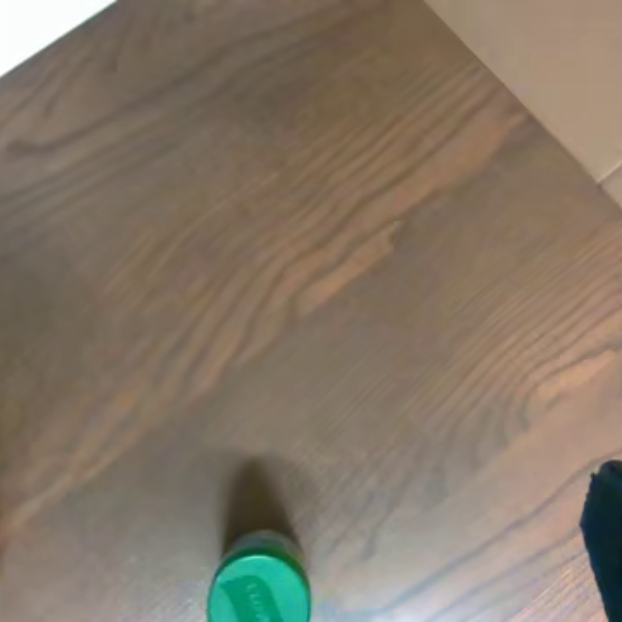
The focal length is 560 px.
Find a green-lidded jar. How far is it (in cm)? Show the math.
Pixel: (261, 586)
Edge pixels: (215, 576), (304, 576)
Apparent size = 304 − 215 = 89 px
True size ≈ 5.7 cm
Depth = focal length × true size ÷ apparent size = 560 × 5.7 ÷ 89 = 35.9 cm
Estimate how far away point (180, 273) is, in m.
0.480
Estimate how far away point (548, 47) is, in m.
0.439
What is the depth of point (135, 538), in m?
0.439
